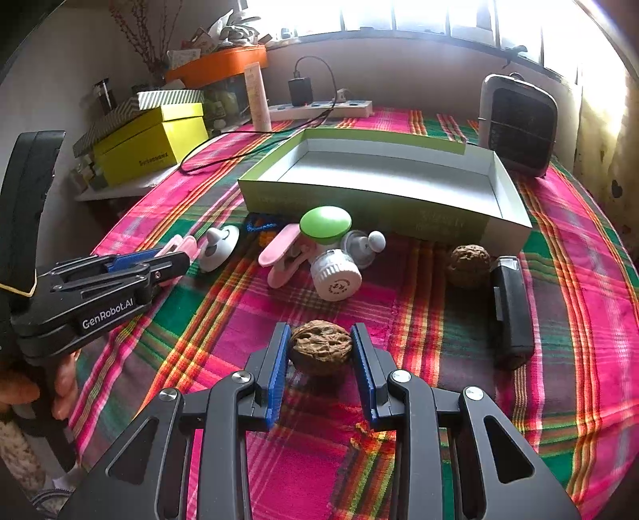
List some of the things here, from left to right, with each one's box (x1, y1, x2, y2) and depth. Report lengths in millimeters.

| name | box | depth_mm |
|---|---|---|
| yellow box | [93, 103, 203, 157] | 321 |
| yellow box | [94, 116, 208, 186] | 364 |
| white suction cup hook | [198, 226, 239, 272] | 169 |
| white tube | [244, 62, 272, 132] | 386 |
| white power strip | [268, 100, 373, 122] | 408 |
| black power adapter | [288, 71, 314, 107] | 437 |
| green oval object | [300, 206, 351, 245] | 152 |
| white suction cup hook | [341, 230, 385, 269] | 152 |

